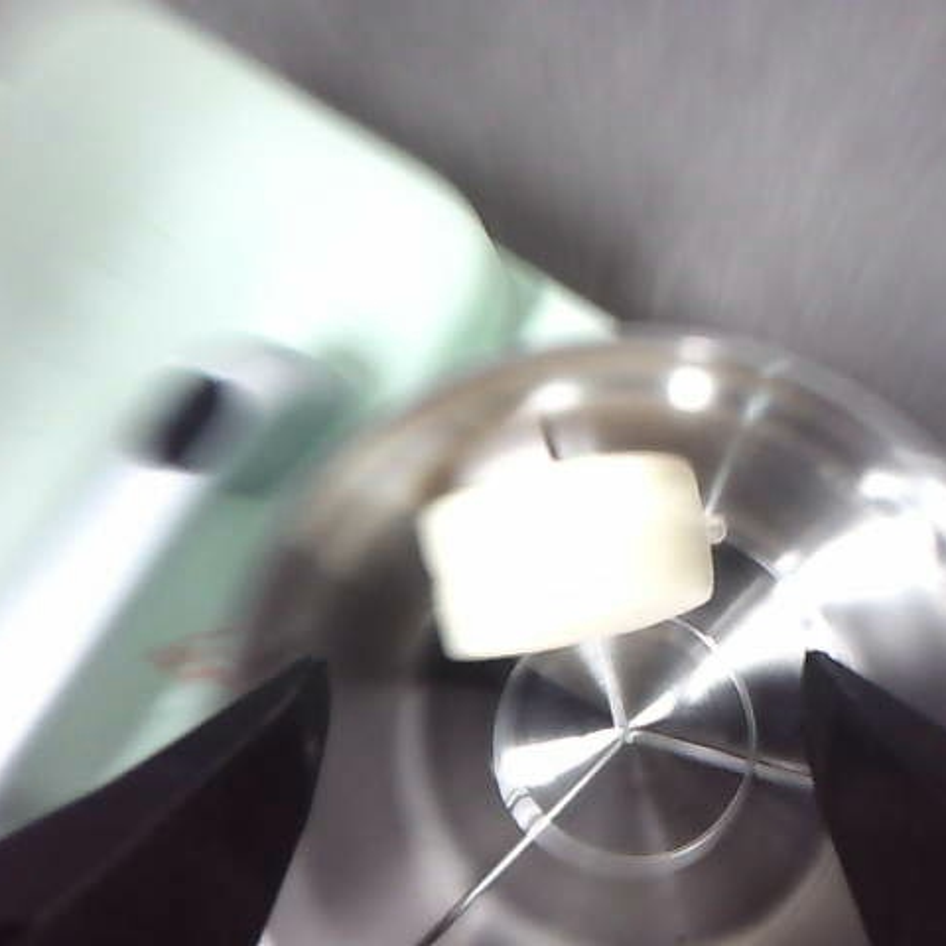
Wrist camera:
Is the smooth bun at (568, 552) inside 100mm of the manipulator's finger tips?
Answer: Yes.
